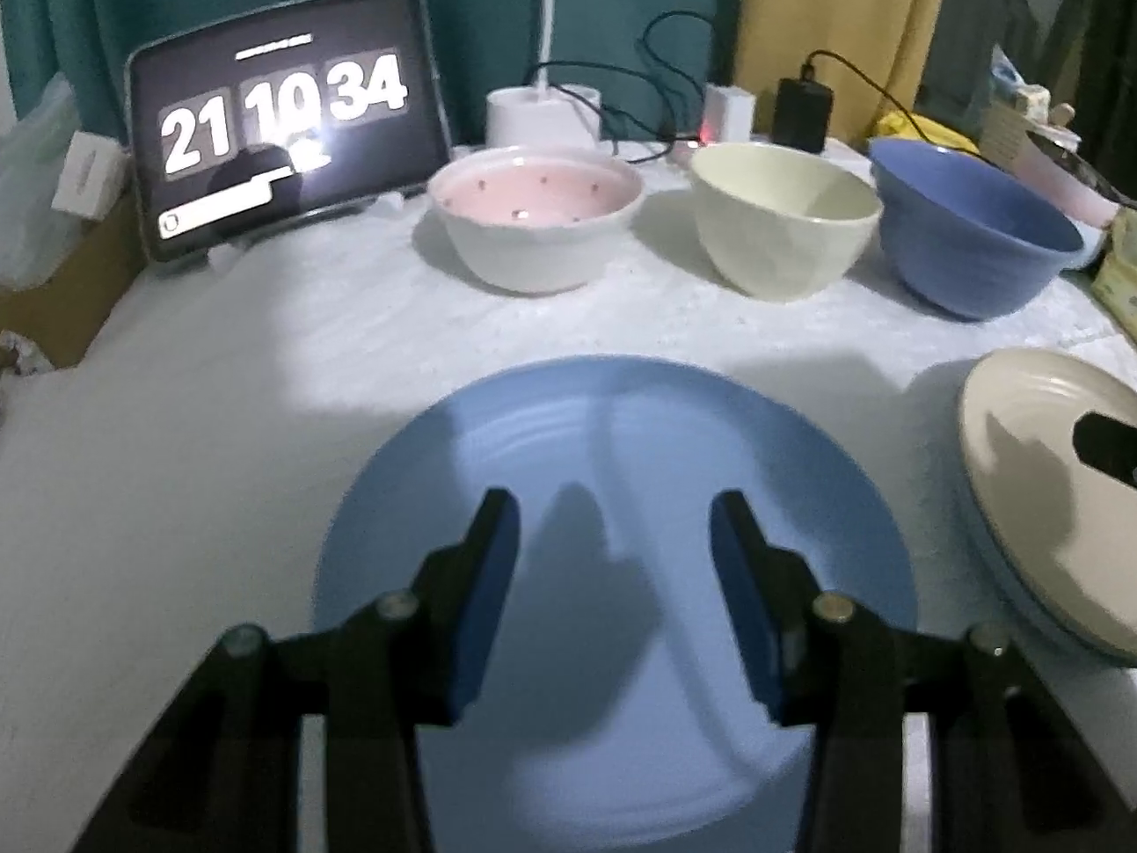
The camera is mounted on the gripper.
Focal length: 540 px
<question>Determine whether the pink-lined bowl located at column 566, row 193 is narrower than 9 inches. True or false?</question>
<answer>True</answer>
